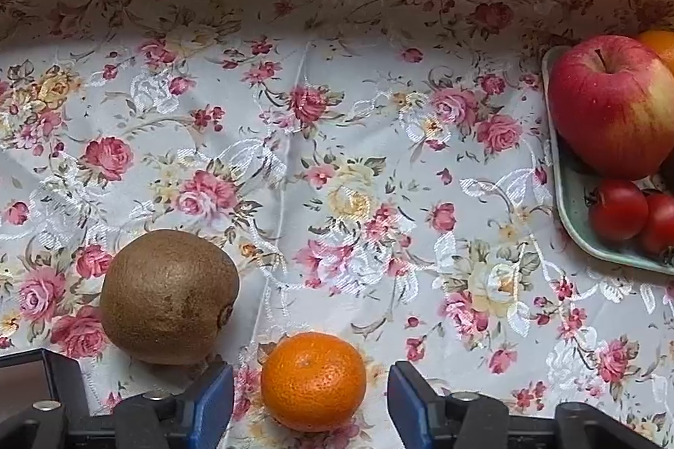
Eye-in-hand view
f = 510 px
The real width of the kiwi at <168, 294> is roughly 0.05 m.
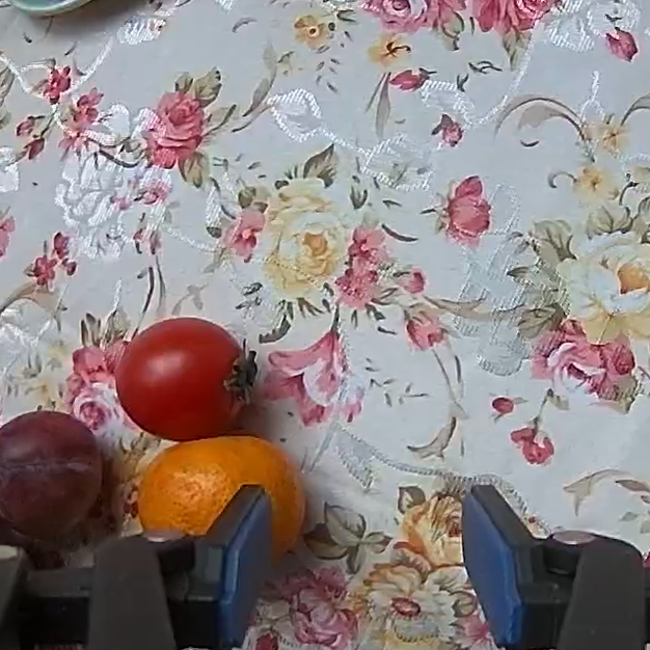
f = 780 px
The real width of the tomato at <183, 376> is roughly 0.03 m.
